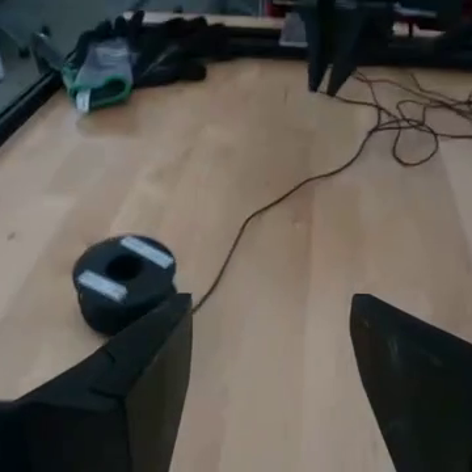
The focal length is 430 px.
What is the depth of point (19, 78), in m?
2.412
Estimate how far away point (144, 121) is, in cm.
49.5
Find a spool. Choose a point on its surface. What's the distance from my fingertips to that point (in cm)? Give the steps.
Where the fingertips would meet: at (273, 313), depth: about 11.0 cm
Spool: at (123, 269), depth: about 29.3 cm
Forward = object depth - fingertip depth = 29.3 - 11.0 = 18.3 cm
Right of the fingertips: about -8.6 cm
Down from the fingertips: about 0.2 cm
Distance = sqrt(forward^2 + right^2 + down^2) = sqrt(18.3^2 + (-8.6)^2 + 0.2^2) = 20.2 cm
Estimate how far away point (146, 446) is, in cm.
6.9
